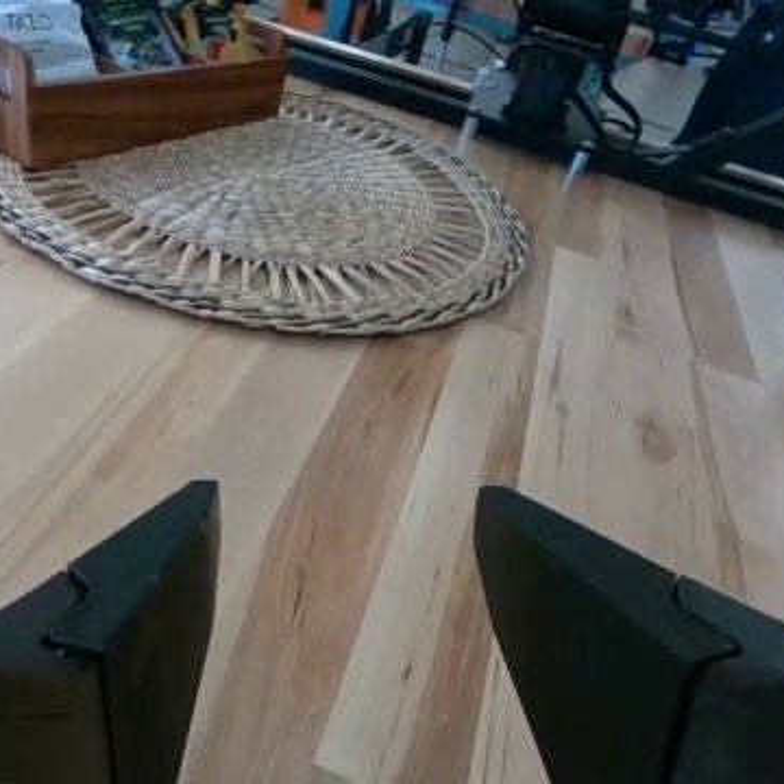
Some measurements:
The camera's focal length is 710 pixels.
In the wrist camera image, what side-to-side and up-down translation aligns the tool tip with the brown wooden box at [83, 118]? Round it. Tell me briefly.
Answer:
Correction is 15 cm left and 7 cm up.
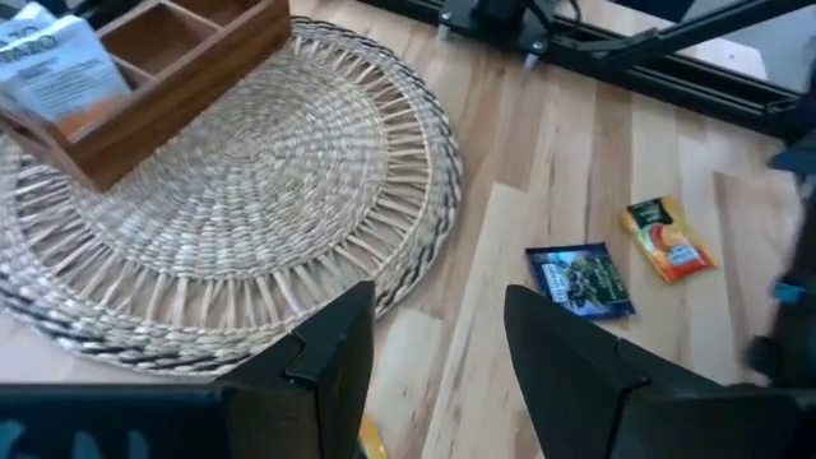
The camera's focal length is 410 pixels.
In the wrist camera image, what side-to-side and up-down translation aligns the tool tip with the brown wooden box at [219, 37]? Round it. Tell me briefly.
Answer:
Correction is 17 cm left and 9 cm up.
